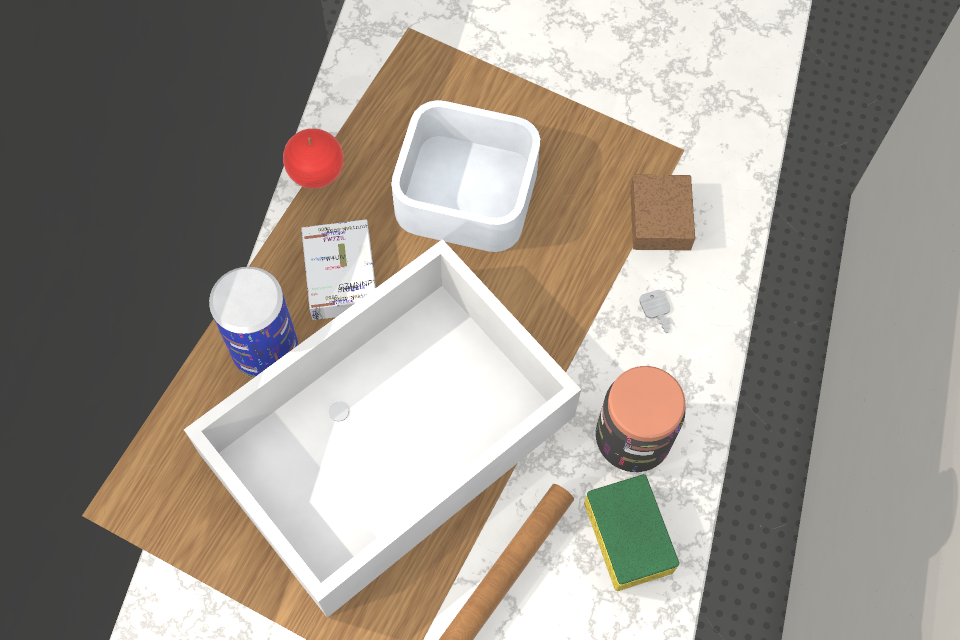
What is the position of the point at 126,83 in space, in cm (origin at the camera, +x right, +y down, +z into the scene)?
(-42.1, -28.2, 149.3)

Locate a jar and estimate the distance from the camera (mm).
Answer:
(640, 418), 1103 mm

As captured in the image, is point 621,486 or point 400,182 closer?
point 621,486

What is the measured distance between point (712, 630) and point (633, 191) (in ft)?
3.329

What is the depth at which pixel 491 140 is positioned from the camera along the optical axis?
1316mm

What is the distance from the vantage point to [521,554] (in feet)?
3.718

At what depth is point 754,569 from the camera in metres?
2.084

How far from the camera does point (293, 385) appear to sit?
1.192 metres

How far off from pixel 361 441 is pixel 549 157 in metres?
0.367

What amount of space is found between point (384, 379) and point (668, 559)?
321 millimetres

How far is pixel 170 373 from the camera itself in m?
1.903

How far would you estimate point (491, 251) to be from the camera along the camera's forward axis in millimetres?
1282

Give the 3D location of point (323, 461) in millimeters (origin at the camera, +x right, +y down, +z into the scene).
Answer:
(-148, 134, 1188)

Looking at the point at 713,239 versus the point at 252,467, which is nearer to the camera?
the point at 252,467

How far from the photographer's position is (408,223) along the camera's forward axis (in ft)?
4.173

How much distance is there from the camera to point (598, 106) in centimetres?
135.4

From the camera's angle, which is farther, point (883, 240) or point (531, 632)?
point (883, 240)

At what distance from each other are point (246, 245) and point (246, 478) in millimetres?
1012
